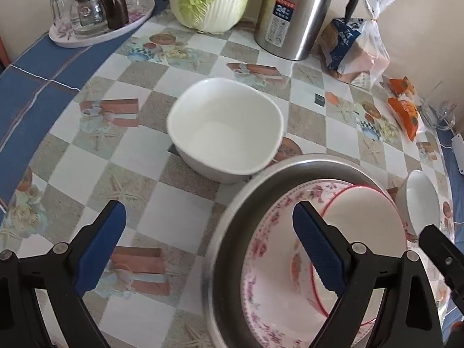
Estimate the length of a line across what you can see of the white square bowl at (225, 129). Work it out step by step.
Real size ≈ 11.1 cm
Edge pixels: (173, 104), (275, 155)
Apparent size = √((275 − 173)² + (155 − 104)²) = 114 px
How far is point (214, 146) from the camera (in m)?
0.264
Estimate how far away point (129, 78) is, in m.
0.315
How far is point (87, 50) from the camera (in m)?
0.353
